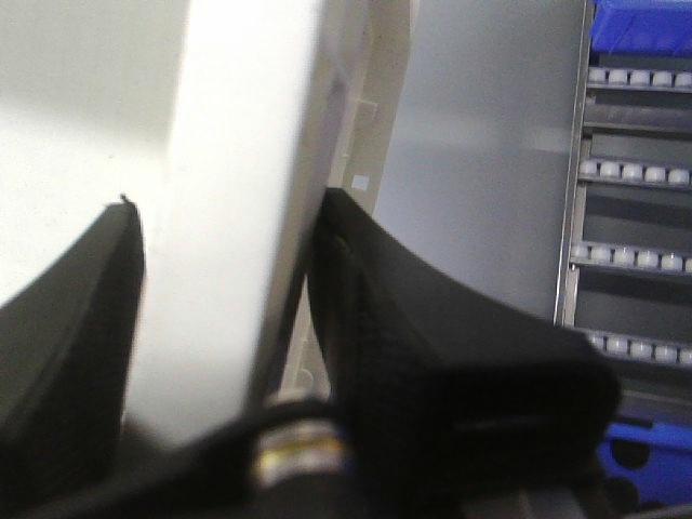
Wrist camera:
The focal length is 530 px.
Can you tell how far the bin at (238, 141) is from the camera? Roughly 8 centimetres from the viewpoint.
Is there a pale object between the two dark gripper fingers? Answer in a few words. Yes, there is.
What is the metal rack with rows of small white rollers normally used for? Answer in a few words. Holding and sliding bins or boxes
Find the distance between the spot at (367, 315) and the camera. The spot at (367, 315) sits about 8 centimetres away.
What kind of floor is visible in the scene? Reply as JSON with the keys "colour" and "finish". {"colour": "grey", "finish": "smooth"}
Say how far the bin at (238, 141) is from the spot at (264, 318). 3 centimetres or so.
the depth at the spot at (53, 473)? Depth: 7 centimetres.
